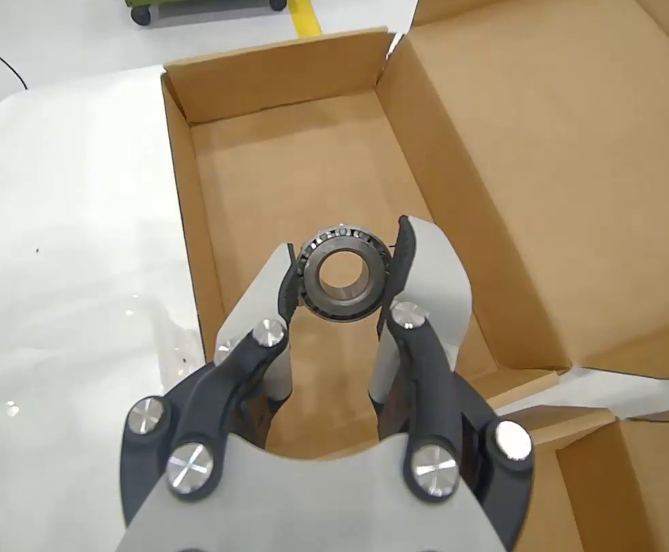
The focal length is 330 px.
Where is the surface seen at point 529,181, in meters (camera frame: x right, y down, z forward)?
(0.141, -0.068, 0.230)

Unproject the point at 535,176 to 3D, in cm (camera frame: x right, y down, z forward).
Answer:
(14.6, -7.2, 23.0)

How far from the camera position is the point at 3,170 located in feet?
0.939

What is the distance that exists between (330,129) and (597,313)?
0.868 feet

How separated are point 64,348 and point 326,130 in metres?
0.294

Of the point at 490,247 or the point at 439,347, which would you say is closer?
the point at 439,347

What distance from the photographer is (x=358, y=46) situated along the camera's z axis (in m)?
0.276

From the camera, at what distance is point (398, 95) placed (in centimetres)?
29.6

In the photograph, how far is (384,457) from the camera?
6.3 centimetres

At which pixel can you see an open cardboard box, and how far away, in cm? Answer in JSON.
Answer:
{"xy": [256, 170], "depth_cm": 29.6}

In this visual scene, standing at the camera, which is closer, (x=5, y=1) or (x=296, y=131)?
(x=296, y=131)

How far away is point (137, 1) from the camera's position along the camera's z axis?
0.988 m

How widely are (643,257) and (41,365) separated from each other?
0.444 metres

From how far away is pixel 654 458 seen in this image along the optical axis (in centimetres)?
18.1

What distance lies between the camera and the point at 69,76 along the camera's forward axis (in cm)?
100.0

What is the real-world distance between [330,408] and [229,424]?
0.624 ft

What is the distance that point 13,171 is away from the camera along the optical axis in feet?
0.940

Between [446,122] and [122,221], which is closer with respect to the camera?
[446,122]

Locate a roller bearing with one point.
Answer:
[343, 278]
